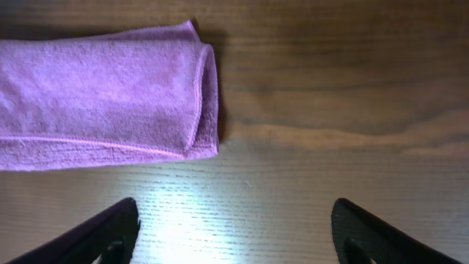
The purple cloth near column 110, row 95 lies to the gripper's left.
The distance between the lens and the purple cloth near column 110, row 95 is 17.8 cm.
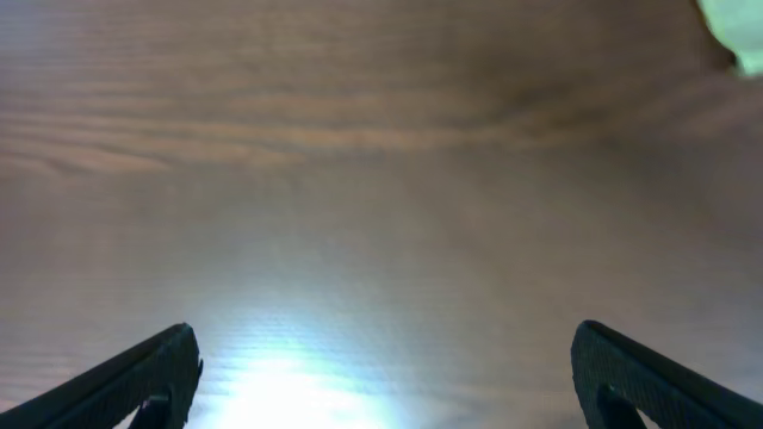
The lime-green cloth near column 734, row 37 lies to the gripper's right.
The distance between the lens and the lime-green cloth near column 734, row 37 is 25.1 cm.
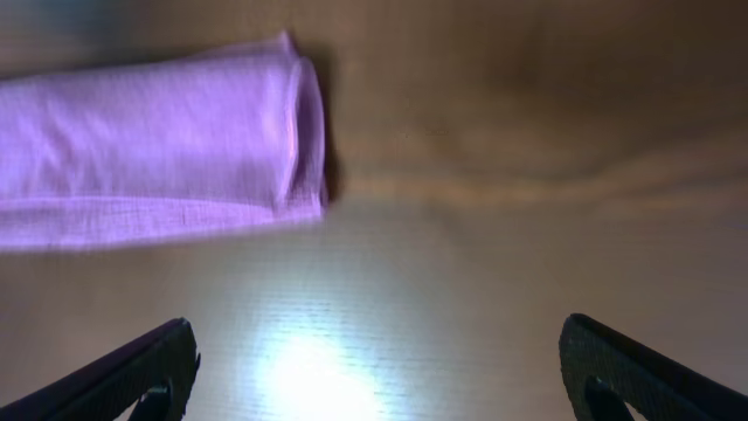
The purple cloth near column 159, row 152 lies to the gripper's left.
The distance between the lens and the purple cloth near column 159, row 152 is 21.9 cm.
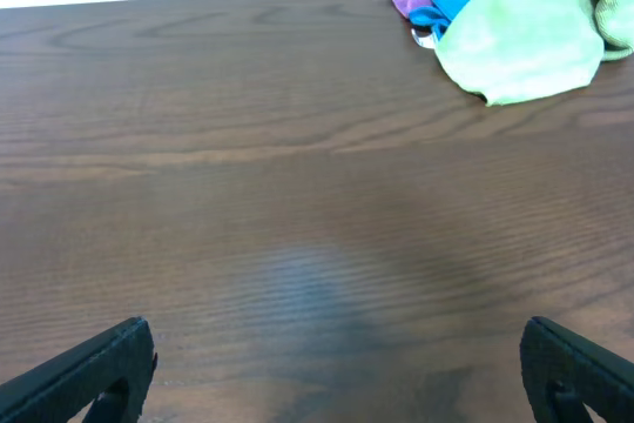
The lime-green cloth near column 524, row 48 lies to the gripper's right.
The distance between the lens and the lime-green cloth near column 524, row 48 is 38.4 cm.
